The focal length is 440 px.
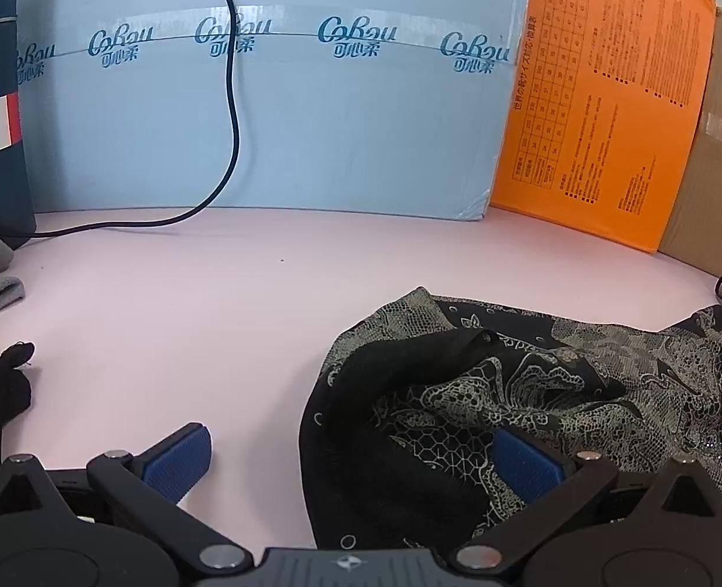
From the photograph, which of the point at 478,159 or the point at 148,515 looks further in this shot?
the point at 478,159

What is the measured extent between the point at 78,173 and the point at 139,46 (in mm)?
106

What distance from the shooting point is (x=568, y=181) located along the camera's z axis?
29.0 cm

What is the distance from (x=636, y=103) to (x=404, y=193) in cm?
18.3

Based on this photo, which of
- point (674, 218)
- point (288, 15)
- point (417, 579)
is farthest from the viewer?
point (674, 218)

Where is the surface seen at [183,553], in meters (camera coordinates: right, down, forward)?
(-0.028, 0.040, 0.055)

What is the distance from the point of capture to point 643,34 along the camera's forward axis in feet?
0.674

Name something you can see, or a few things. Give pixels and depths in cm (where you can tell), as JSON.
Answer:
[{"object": "light blue box", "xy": [291, 106], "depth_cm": 25.2}, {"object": "orange box", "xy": [607, 106], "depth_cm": 24.9}, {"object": "pink table", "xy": [185, 306]}, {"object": "black cable", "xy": [234, 118]}]

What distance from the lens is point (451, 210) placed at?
0.297 m

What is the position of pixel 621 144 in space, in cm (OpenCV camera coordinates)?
(18.7, -11.0, 26.1)

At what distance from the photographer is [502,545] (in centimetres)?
5.9

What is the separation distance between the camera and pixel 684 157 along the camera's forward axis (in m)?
0.246

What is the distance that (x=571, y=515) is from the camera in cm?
6.5

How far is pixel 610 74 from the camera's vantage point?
233mm

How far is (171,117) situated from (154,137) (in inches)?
0.76

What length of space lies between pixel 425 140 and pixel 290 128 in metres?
0.086

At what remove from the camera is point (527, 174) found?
0.295 meters

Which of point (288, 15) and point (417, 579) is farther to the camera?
point (288, 15)
